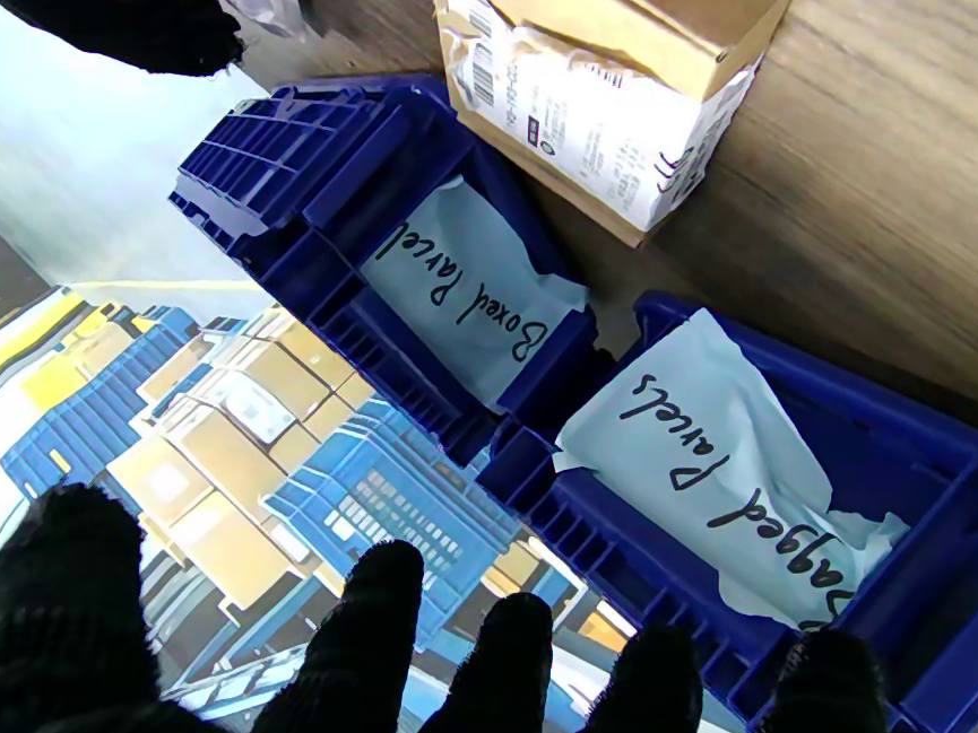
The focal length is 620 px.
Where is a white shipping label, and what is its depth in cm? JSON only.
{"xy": [450, 272], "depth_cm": 35.7}
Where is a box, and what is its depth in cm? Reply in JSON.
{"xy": [218, 538], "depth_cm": 54.6}
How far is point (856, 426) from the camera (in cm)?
24.9
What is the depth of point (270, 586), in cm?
52.6
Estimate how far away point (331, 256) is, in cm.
30.6
